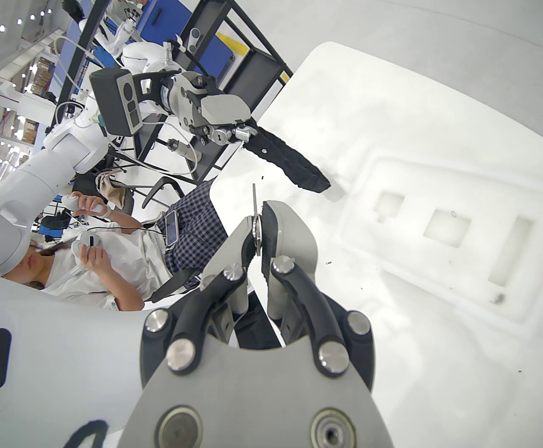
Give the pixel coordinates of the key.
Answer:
(255, 210)

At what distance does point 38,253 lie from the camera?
2.291ft

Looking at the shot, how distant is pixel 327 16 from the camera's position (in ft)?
4.347

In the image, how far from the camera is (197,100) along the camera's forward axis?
0.240 metres

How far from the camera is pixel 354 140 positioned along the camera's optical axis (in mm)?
431

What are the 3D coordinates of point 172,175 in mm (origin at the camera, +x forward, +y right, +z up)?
(1052, -469, 216)

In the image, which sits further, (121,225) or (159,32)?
(159,32)

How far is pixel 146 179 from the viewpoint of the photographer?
8.769 feet

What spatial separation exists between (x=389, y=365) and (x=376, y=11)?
176.0cm

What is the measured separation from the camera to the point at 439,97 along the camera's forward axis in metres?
0.335

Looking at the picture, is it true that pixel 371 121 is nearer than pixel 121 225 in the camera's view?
Yes

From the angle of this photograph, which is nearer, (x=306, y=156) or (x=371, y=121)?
(x=371, y=121)

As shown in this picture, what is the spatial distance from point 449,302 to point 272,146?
35.8cm

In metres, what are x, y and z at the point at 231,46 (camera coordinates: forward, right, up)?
(1.926, -0.299, 1.697)

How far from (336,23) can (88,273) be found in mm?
1978

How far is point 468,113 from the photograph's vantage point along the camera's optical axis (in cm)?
30.4

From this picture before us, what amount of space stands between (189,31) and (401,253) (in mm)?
1204

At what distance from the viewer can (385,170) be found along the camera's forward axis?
1.159ft
